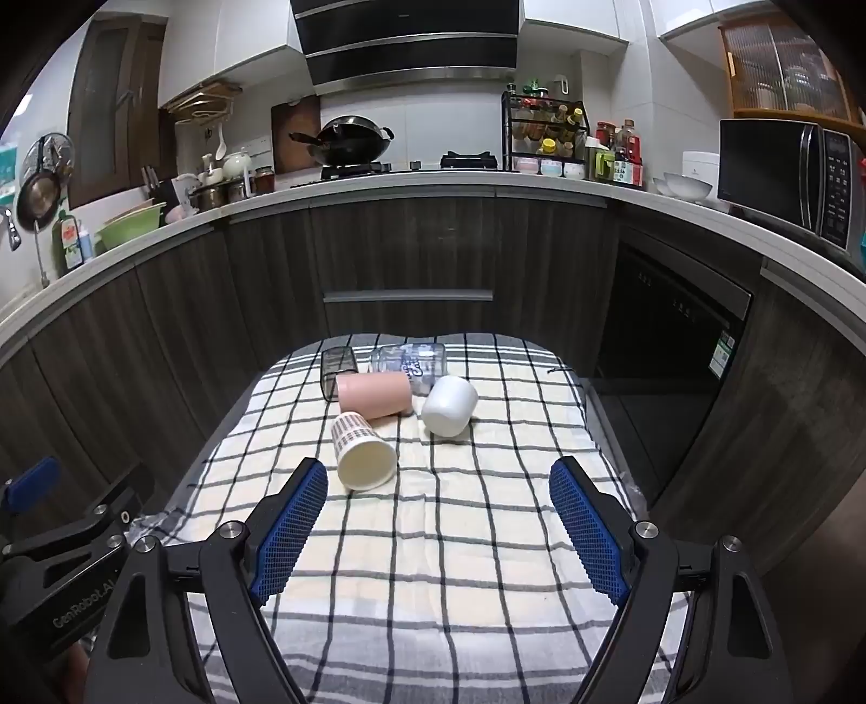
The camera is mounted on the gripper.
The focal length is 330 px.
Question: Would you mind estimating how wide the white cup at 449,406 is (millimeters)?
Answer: Around 63 millimeters across.

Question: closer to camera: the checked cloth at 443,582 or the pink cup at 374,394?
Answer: The checked cloth is the nearer one.

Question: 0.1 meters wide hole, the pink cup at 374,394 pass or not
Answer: Yes.

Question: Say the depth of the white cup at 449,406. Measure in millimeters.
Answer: About 428 millimeters.

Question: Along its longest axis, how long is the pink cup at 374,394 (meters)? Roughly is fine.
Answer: Probably 0.11 meters.

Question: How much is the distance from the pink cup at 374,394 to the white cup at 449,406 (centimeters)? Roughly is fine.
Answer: approx 11 centimeters

